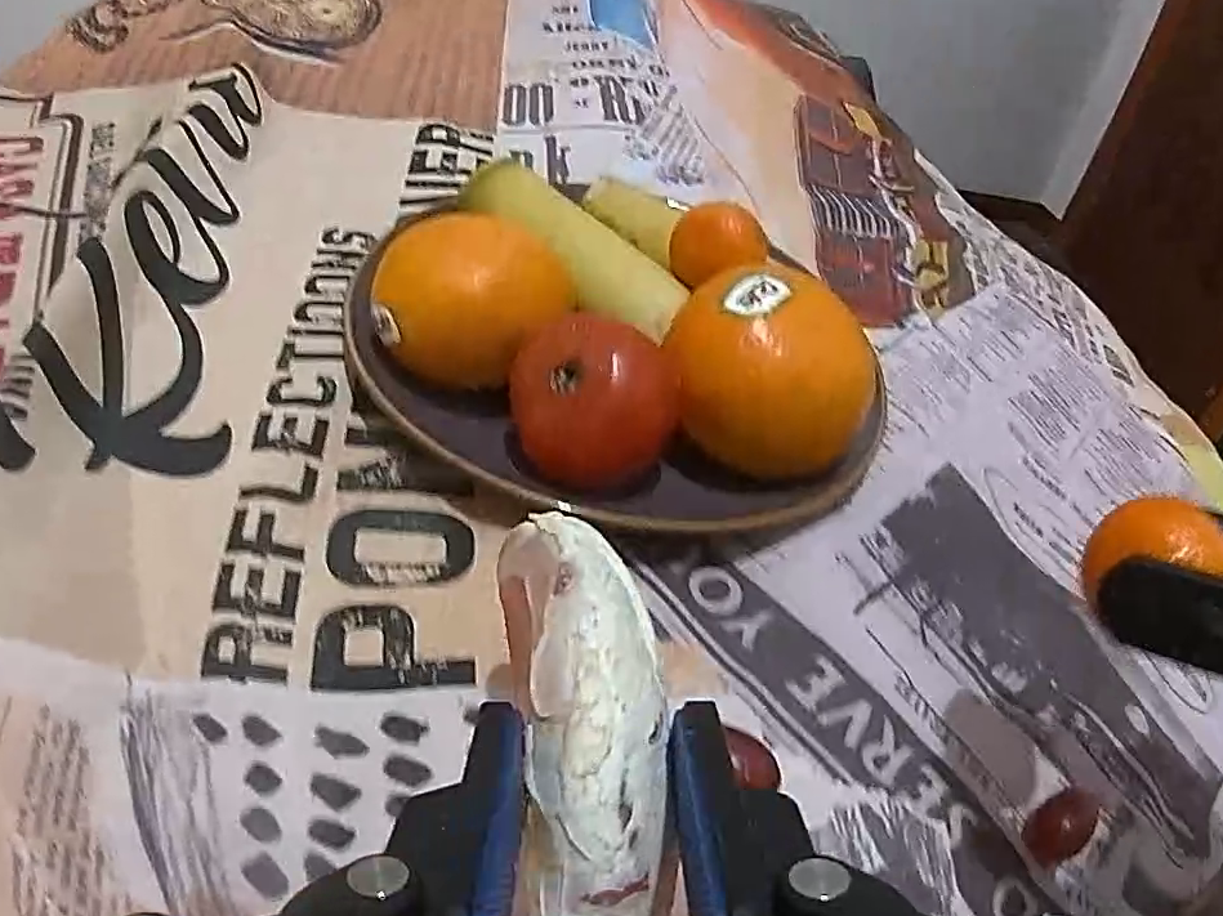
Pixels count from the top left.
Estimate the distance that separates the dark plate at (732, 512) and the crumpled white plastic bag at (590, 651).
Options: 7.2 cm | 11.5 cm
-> 11.5 cm
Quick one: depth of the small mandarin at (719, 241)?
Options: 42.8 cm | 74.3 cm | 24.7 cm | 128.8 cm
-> 24.7 cm
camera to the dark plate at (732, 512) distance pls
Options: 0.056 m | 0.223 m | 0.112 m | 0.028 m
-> 0.223 m
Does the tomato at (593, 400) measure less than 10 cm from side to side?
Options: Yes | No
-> Yes
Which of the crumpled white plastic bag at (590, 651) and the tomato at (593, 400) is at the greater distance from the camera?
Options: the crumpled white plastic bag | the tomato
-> the tomato
